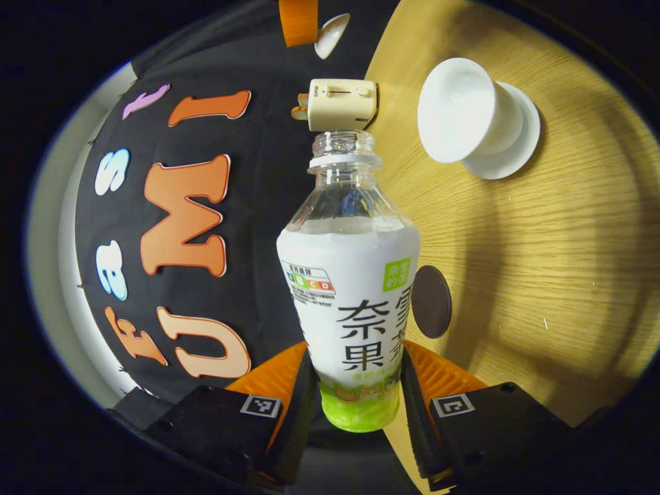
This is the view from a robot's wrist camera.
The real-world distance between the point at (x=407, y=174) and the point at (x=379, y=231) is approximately 26cm.
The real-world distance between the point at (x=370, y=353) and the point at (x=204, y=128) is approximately 66cm.
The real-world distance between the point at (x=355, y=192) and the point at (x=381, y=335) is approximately 7cm.
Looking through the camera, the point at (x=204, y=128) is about 44cm away.
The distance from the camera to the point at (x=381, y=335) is 8cm.
